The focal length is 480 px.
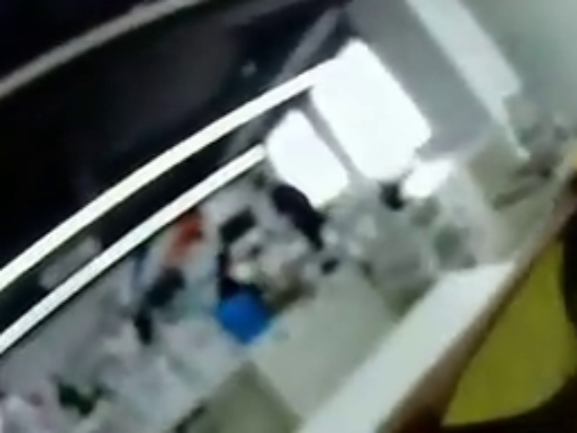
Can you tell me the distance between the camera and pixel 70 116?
128.69 inches

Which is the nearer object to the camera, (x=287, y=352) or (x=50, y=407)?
(x=287, y=352)

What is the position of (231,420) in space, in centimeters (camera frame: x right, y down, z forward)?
(-56.7, 181.7, 405.3)

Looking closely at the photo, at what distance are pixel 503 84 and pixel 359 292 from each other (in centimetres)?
277.3

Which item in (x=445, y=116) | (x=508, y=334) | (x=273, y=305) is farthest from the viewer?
(x=445, y=116)

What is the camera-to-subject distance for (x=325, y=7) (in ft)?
14.764

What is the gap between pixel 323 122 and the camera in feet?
19.134

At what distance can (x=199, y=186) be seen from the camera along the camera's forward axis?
6008 millimetres

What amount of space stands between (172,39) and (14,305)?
4137mm

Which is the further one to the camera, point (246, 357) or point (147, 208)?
point (147, 208)

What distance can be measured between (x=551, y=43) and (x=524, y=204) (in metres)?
1.792

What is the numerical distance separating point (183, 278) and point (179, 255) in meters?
0.284

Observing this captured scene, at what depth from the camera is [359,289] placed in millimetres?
2649

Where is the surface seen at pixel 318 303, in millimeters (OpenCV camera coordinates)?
(159, 462, 2543)

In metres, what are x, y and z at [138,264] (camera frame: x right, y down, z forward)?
(-1.885, 0.575, 5.785)

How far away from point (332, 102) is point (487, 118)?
2098mm

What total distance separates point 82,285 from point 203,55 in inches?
130.97

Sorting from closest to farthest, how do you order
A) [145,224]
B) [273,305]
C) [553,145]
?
1. [273,305]
2. [553,145]
3. [145,224]

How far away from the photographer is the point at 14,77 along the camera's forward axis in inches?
89.39

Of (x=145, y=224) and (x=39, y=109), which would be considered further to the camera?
(x=145, y=224)

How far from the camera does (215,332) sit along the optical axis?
246.7cm

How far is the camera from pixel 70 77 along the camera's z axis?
2821mm

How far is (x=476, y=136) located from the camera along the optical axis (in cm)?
426.3
